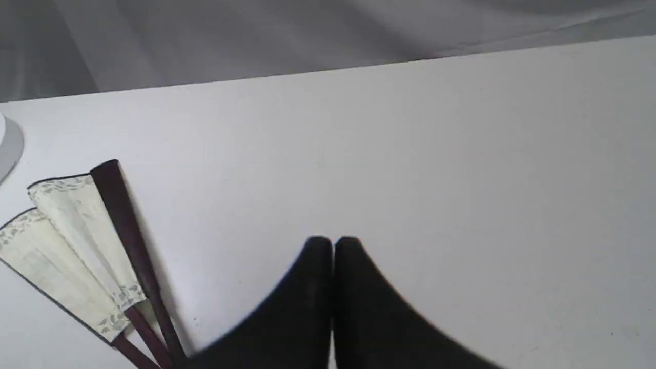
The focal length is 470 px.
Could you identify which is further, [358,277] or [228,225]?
[228,225]

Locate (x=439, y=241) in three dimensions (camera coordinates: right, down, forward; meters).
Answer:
(0.098, 0.077, 0.422)

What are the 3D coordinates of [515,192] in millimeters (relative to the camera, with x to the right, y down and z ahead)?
(175, 35, 443)

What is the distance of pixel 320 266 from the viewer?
0.316ft

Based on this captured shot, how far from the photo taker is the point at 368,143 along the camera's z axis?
0.499m

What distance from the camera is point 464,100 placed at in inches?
20.51

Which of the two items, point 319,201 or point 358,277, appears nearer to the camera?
point 358,277

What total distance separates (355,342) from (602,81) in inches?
21.21

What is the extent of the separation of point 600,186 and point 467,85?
0.174 meters

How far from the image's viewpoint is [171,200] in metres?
0.490

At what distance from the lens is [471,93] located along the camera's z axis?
0.526 metres

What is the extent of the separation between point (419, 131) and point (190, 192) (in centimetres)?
25.4

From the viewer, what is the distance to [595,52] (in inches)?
21.15

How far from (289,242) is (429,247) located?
0.131m

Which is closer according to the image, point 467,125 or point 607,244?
point 607,244

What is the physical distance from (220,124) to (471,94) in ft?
0.958

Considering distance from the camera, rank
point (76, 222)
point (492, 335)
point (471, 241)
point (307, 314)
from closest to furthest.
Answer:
point (307, 314)
point (492, 335)
point (471, 241)
point (76, 222)

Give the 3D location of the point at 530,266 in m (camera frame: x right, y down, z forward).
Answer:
(0.169, 0.094, 0.398)

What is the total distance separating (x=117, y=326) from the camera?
1.362 feet

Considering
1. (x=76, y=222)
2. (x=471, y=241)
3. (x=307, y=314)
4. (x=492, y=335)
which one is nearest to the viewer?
(x=307, y=314)

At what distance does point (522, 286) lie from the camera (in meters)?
0.389

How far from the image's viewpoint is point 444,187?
45.5 cm

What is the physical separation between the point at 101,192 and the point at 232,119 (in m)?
0.163
